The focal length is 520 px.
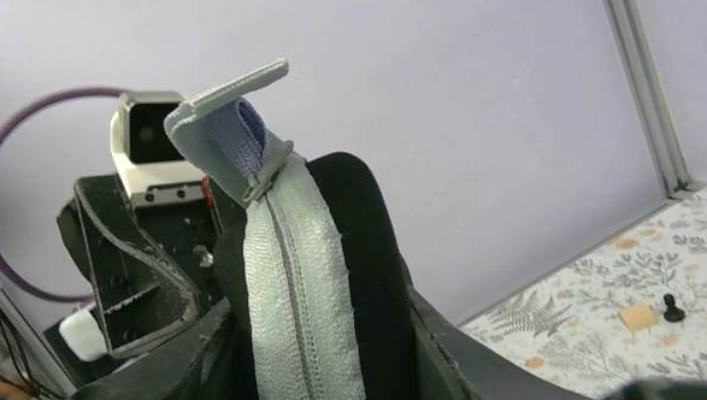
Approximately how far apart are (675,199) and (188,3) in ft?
2.646

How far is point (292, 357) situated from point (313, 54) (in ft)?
2.291

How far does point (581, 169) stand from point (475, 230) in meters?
0.206

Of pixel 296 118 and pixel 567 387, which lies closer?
pixel 567 387

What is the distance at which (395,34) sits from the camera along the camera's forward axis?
0.779 metres

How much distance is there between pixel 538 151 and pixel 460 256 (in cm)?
21.0

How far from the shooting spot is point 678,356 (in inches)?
21.67

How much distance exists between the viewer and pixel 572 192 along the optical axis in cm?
88.7

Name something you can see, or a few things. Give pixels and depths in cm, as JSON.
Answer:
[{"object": "case", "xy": [313, 299], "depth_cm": 10.5}]

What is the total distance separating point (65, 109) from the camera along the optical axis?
0.696 m

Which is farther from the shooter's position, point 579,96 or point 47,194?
point 579,96

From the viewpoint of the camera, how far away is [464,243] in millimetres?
857

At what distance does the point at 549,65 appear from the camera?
842mm

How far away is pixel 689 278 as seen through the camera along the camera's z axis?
65.4 centimetres

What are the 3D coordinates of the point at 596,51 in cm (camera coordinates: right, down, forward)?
(38.3, -23.4, 85.5)

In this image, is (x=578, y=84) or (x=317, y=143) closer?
(x=317, y=143)

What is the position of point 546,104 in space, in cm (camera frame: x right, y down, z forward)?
(30.4, -15.0, 85.1)

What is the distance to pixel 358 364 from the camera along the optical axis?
10.2cm
